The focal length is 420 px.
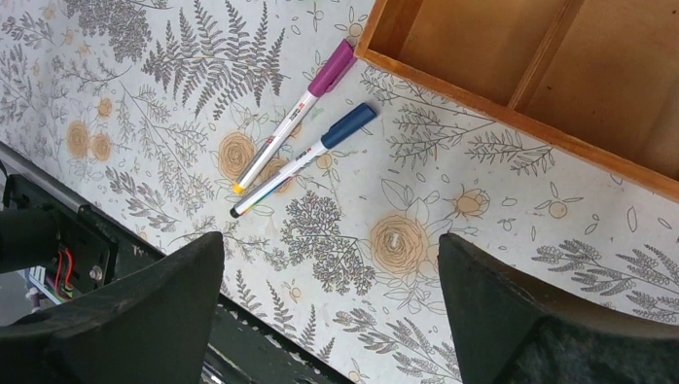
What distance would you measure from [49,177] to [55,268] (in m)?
0.102

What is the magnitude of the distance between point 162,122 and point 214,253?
27.8 cm

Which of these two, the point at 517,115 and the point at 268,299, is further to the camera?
the point at 268,299

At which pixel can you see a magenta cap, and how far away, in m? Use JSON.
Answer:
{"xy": [332, 68], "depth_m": 0.283}

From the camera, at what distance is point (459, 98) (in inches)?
8.28

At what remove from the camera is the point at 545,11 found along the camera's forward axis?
0.753 ft

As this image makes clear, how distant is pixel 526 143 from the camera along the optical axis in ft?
0.792

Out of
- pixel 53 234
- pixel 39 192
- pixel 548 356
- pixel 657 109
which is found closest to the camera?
pixel 548 356

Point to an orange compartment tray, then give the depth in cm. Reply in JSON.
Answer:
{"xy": [499, 114], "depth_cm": 20.2}

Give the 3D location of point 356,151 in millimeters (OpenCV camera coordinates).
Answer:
(12, -28, 290)

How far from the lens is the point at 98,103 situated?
41.4cm

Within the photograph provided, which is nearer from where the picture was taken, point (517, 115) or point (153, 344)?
point (153, 344)

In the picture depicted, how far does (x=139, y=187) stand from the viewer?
0.394 meters

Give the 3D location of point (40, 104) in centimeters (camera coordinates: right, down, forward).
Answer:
(-33.4, -9.8, 46.0)

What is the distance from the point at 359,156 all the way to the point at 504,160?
93 mm

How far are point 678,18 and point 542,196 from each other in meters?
0.106

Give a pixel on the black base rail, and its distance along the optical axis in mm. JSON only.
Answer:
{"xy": [252, 354], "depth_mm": 343}

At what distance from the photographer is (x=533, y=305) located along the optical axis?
0.272 feet

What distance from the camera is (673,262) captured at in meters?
0.214

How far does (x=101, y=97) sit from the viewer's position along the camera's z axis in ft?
1.349

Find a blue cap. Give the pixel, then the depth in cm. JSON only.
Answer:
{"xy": [348, 126], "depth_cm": 28.0}
